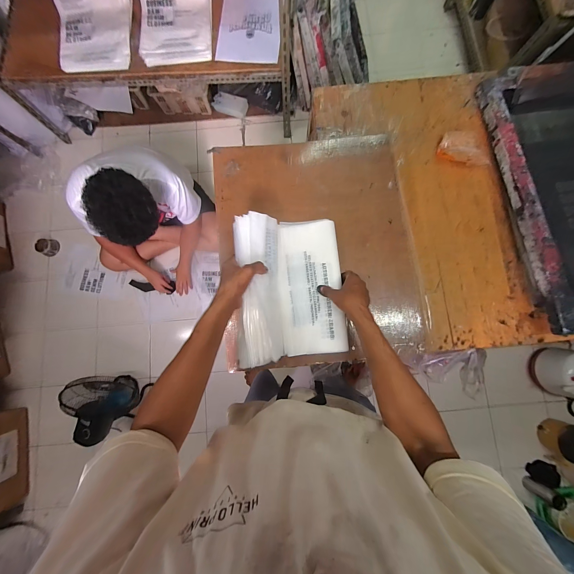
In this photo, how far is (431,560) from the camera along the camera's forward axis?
0.190 metres

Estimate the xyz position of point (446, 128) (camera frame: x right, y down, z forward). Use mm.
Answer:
(426, -422, 670)

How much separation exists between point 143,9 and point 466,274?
5.635 feet

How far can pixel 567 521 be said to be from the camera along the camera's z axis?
3.595ft

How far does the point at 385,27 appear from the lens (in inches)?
64.32

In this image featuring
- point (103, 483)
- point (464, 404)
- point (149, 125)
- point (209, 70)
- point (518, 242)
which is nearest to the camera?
point (103, 483)

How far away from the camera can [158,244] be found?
1327 millimetres

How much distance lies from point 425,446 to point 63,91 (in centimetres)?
211.3

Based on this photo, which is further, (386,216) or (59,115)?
(59,115)

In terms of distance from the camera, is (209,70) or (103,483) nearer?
(103,483)

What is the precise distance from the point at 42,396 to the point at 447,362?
1.767 meters

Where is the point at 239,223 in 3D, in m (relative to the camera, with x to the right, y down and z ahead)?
(-0.097, -0.129, 0.508)

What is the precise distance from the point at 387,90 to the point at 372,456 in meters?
0.859

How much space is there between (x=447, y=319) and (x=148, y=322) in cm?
135.3

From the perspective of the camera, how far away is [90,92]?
4.443 ft

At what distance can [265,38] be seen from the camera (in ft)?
3.841

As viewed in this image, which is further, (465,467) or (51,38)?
(51,38)

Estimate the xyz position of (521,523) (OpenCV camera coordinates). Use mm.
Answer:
(238, 241, 256)

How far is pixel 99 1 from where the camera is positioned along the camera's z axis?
1.132 meters

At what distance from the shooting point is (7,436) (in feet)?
3.623

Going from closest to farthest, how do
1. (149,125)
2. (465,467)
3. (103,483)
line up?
(103,483), (465,467), (149,125)

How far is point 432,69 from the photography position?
155.8cm

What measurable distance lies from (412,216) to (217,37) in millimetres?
1256
